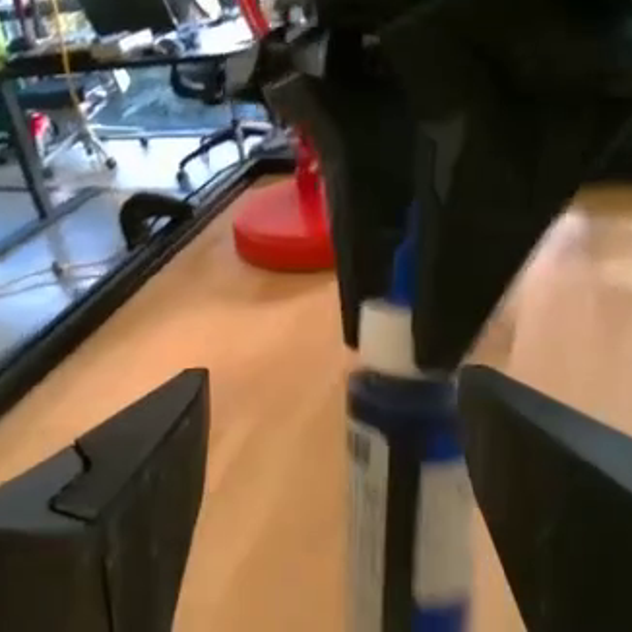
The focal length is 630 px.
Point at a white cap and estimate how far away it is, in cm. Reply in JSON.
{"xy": [386, 340], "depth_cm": 15.2}
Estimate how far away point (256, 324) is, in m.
0.447
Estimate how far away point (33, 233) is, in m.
3.150
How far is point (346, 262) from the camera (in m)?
0.171
